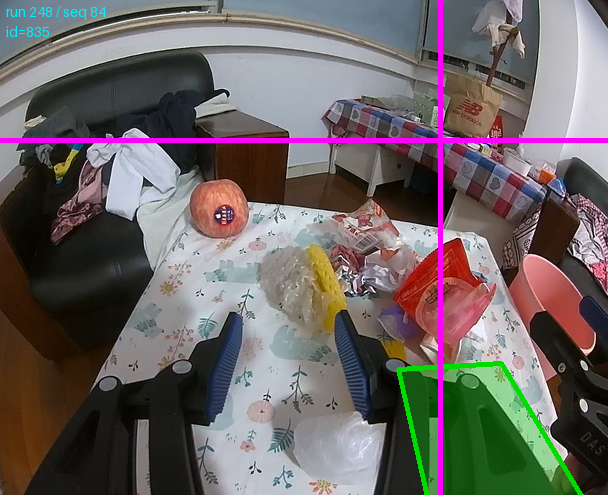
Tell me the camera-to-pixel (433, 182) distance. 5.5 ft
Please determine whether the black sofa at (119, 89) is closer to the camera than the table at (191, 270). no
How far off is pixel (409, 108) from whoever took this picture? 4.4 ft
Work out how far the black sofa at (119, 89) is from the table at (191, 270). 2.9 ft
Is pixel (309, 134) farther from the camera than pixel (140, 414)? yes
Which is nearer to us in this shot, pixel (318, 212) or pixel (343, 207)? pixel (318, 212)
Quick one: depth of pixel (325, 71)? 4.2 ft
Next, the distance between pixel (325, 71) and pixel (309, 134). 1.4 ft
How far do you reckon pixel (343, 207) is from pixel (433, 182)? 2.6 ft
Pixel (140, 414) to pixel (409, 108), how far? 5.7 ft
